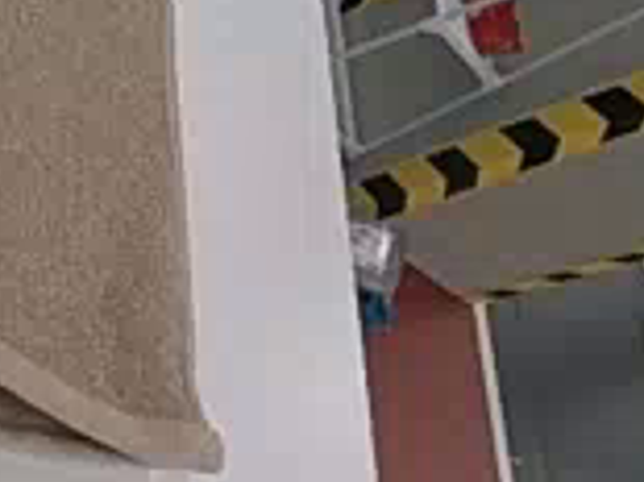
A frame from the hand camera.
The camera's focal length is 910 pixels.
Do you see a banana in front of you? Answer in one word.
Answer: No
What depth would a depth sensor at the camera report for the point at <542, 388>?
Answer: About 144 inches.
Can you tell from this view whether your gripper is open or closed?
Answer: No, none of my gripper's fingers are in view.
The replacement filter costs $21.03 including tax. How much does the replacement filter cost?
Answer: $21.03
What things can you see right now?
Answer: Beige fabric, white surface, yellow-and-black striped tape, small red object, silver and blue objects
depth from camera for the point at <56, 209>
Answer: About 11 inches.
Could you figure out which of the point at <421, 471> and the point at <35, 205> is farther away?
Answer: The point at <421, 471>.
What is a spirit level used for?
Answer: It is used to check whether a surface is perfectly horizontal or vertical.
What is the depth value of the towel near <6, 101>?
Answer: About 11 inches.
